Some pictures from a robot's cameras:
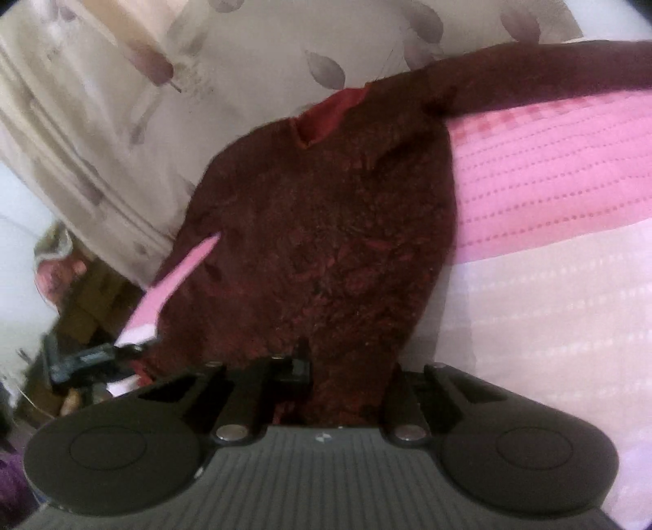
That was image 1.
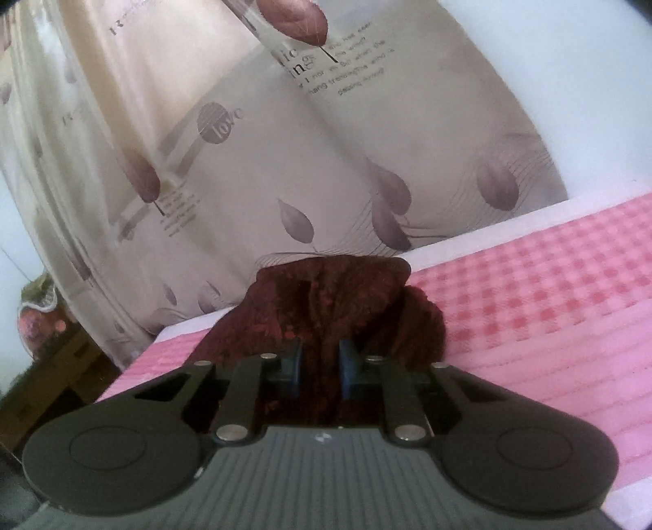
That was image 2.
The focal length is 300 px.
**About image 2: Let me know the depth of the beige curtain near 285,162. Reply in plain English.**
Looking through the camera, the beige curtain near 285,162 is about 44.4 cm away.

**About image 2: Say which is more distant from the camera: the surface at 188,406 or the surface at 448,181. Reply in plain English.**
Between the surface at 188,406 and the surface at 448,181, the more distant from the lens is the surface at 448,181.

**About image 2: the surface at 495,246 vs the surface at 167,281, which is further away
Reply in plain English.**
Comparing the surface at 167,281 and the surface at 495,246, the more distant object is the surface at 167,281.

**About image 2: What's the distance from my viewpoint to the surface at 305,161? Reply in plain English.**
The camera is separated from the surface at 305,161 by 43.2 cm.

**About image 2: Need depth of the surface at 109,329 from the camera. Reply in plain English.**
The z-distance from the camera to the surface at 109,329 is 104.1 cm.

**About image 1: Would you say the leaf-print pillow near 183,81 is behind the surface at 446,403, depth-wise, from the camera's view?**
yes

